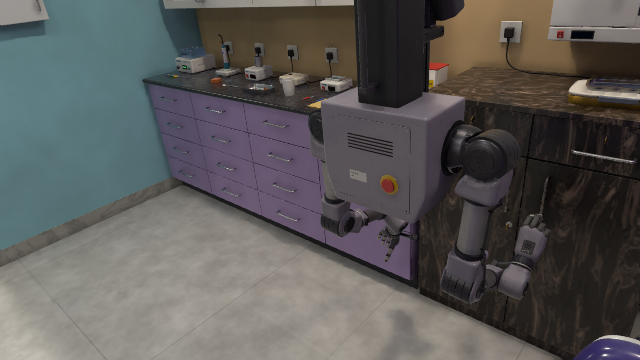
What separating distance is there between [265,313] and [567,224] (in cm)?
133.1

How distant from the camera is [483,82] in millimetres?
1662

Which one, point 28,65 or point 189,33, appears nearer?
point 28,65

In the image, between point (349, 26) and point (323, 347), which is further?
point (349, 26)

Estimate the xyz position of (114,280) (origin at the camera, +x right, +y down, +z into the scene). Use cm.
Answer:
(-113.1, 55.3, 235.3)

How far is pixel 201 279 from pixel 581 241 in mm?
1773

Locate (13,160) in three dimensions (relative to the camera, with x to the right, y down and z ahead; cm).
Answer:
(-178.0, -11.3, 248.3)

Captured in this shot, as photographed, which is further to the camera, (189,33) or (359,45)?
(189,33)

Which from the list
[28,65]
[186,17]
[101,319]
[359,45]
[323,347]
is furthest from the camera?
[186,17]

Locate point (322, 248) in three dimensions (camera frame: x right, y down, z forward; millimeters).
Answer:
(14, 393, 2456)

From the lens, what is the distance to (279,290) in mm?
2165

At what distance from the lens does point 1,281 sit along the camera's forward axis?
2.433m

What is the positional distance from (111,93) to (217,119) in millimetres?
823

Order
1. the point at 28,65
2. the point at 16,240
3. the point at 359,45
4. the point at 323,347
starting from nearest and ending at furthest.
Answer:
the point at 359,45, the point at 323,347, the point at 28,65, the point at 16,240

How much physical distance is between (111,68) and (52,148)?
0.621 m

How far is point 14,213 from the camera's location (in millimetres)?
2551

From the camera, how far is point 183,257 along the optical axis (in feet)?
8.178

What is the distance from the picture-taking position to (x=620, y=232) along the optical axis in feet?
4.375

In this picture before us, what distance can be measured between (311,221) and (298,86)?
29.58 inches

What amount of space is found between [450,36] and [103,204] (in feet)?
8.043

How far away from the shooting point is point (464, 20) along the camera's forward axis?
1.865 metres

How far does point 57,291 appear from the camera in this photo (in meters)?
2.309

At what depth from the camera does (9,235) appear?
8.397ft
